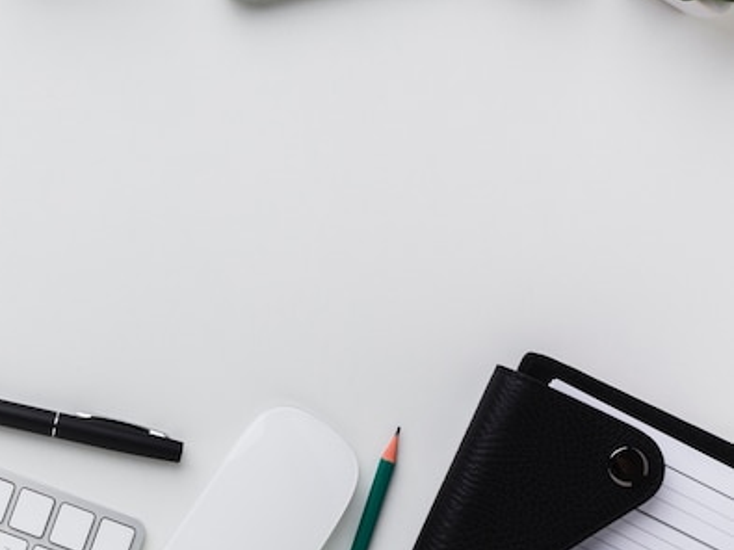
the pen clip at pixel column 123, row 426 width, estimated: 0.4 cm
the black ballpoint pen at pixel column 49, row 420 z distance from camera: 71.2 cm
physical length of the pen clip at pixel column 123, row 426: 4.2 cm
